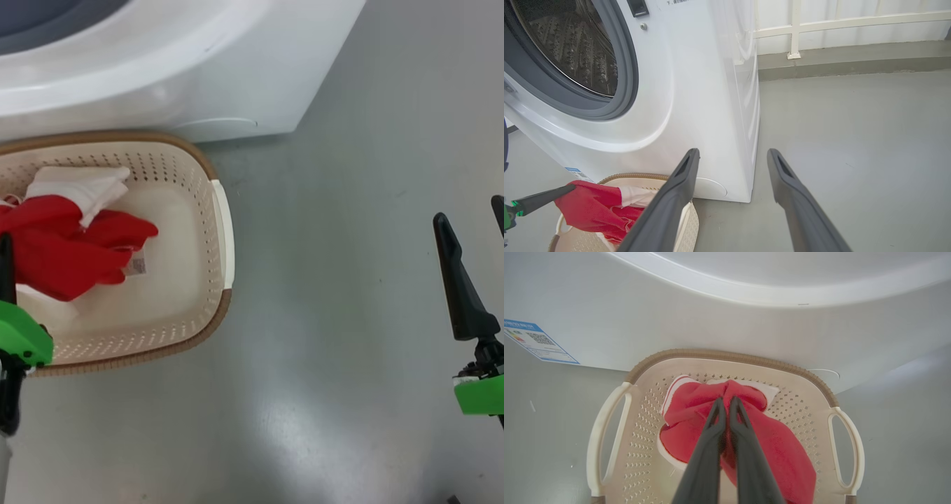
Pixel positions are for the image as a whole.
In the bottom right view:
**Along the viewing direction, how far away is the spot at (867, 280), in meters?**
Around 0.143 m.

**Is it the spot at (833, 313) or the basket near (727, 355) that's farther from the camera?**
The basket near (727, 355) is further.

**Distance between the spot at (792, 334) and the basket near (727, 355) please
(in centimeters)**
Roughly 8.7 cm in a straight line.

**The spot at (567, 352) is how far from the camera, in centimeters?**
Somewhere near 25.1 cm.

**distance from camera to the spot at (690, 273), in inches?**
Close to 5.9 in.

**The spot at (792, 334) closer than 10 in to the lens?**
yep

